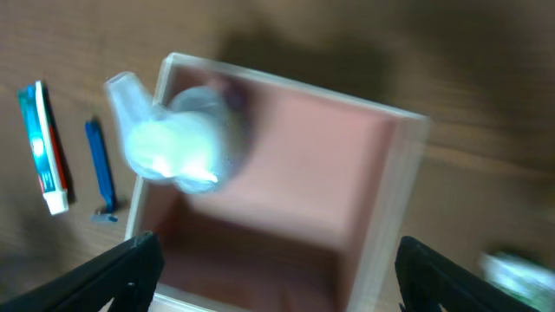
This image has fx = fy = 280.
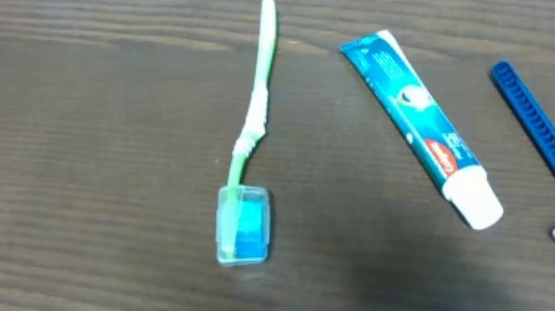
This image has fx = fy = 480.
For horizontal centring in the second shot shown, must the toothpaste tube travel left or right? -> Left
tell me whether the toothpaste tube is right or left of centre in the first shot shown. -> Left
